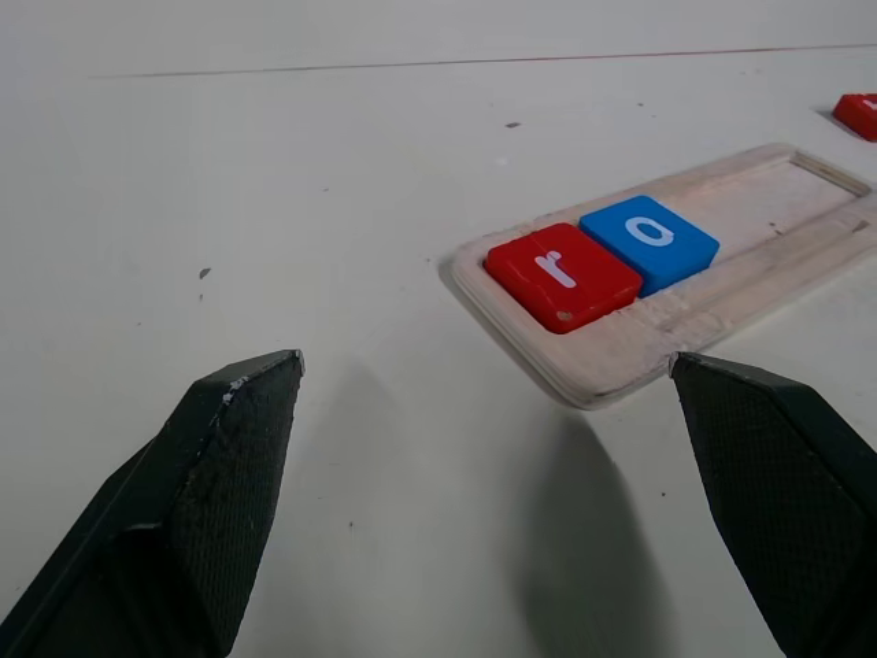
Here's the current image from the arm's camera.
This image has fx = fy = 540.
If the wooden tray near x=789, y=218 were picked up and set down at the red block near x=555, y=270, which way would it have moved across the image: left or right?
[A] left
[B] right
[A]
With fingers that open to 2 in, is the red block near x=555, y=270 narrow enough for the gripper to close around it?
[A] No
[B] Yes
[B]
